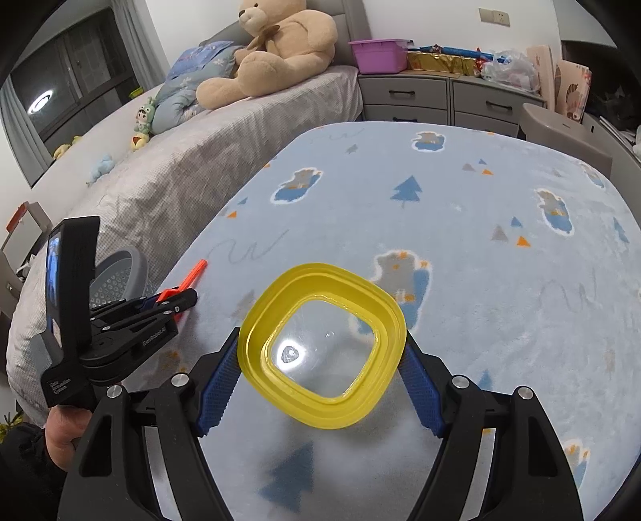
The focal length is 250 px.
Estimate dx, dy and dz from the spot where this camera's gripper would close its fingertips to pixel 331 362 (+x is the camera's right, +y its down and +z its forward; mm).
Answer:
(6, 29, 33)

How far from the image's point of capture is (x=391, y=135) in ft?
1.217

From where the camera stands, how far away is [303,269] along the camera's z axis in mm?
126

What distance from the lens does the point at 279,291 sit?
0.122 m

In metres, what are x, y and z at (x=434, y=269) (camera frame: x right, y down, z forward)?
(0.094, 0.001, 0.189)

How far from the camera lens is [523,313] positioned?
142 millimetres

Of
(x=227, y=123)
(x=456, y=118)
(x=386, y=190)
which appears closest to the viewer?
(x=386, y=190)

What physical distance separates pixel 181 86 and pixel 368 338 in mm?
1671

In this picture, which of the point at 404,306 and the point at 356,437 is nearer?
the point at 356,437

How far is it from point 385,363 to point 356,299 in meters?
0.039

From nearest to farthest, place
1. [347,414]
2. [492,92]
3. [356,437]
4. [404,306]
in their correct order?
[347,414], [356,437], [404,306], [492,92]

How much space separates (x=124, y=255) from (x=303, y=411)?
40.6 cm

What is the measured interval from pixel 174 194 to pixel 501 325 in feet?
2.100

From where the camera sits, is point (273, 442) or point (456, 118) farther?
point (456, 118)

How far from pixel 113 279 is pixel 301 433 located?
1.477 ft

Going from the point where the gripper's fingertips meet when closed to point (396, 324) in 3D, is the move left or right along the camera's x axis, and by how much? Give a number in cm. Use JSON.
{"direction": "right", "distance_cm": 3.4}

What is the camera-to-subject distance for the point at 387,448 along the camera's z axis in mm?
116

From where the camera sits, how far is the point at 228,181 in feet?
2.028

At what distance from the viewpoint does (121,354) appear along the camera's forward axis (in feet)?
0.344

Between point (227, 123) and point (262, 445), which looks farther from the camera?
point (227, 123)

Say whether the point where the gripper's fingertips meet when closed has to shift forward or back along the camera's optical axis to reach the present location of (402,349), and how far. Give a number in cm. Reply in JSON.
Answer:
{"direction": "back", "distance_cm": 3.0}

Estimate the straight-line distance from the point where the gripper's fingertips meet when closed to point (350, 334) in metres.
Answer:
0.049

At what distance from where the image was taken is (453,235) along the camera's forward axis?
207mm

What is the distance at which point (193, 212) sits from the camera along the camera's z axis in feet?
1.811

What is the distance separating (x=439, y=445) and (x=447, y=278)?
0.127 m

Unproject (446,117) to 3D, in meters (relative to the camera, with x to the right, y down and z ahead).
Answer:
(0.593, -0.714, 0.894)

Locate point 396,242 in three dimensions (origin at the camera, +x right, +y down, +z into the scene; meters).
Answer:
(0.069, -0.024, 0.217)
